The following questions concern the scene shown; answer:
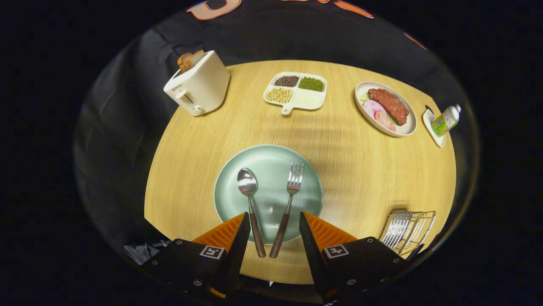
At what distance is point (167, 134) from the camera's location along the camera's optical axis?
40.9 cm

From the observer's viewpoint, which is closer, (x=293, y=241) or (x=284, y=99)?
(x=293, y=241)

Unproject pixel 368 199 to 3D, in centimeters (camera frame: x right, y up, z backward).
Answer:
(19.6, -10.0, -23.2)

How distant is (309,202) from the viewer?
0.806 ft

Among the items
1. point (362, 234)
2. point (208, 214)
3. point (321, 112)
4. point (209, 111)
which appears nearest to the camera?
point (362, 234)

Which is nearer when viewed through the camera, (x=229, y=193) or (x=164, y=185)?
(x=229, y=193)

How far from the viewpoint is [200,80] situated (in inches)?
10.32

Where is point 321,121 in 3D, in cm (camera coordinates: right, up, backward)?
(11.3, 10.3, -31.3)

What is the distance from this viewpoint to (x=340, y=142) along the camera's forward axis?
0.939 ft

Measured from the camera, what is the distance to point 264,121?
34.6cm

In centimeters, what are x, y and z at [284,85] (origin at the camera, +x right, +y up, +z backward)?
(2.9, 25.2, -36.5)

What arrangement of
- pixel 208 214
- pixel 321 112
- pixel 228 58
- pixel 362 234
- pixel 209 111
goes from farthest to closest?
pixel 228 58, pixel 209 111, pixel 321 112, pixel 208 214, pixel 362 234

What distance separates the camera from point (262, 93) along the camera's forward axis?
0.386m

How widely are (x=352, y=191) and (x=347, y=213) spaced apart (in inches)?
2.16

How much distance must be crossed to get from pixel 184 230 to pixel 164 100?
876 millimetres

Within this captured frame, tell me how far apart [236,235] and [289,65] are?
590mm

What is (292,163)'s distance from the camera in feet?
0.907

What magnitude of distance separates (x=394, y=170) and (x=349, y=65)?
494 mm

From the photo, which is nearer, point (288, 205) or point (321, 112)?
point (288, 205)

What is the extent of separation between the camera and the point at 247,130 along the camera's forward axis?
1.136ft

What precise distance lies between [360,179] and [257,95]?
1.255 ft

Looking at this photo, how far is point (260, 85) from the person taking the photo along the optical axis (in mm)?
403

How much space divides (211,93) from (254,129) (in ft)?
0.597
